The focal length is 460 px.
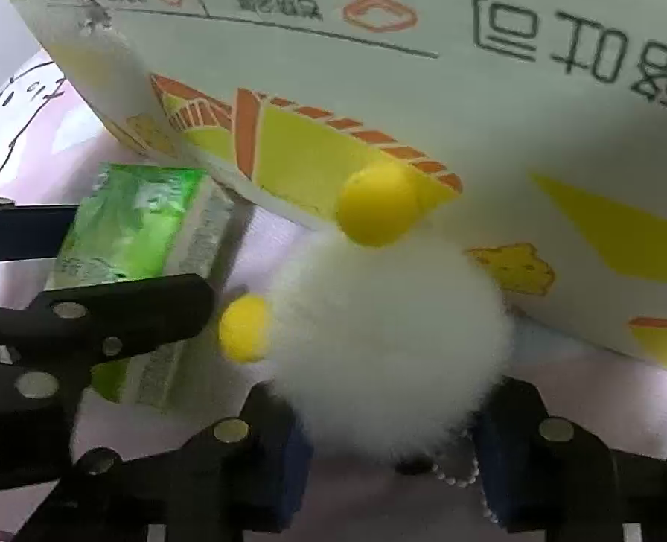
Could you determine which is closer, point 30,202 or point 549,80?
point 549,80

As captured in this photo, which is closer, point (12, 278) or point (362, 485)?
point (362, 485)

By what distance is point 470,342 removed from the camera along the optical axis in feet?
0.284

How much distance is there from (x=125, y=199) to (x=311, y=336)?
8.2 cm

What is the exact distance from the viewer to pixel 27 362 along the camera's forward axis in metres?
0.077

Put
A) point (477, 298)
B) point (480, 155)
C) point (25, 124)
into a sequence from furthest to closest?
point (25, 124) → point (477, 298) → point (480, 155)

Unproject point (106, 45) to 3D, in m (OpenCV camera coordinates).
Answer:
(-0.062, -0.057, 0.100)

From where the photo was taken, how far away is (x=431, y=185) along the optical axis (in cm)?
8.3

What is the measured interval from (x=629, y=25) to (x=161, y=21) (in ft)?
0.265

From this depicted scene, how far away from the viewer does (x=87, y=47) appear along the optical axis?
4.22 inches

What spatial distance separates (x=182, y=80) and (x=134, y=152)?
0.337 ft

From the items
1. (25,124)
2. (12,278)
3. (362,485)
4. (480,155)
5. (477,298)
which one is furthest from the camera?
(25,124)

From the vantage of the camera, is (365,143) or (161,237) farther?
(161,237)

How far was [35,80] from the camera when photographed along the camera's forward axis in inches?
11.22

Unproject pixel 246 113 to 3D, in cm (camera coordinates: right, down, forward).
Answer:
(-2.0, -3.4, 9.5)

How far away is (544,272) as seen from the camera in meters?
0.091

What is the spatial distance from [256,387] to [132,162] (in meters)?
0.132

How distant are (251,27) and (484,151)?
0.042 metres

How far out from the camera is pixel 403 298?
3.41 inches

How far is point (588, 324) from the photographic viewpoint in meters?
0.103

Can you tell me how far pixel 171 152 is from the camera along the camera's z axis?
0.153m

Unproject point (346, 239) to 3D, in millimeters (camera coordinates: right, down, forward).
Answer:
(3, -6, 92)
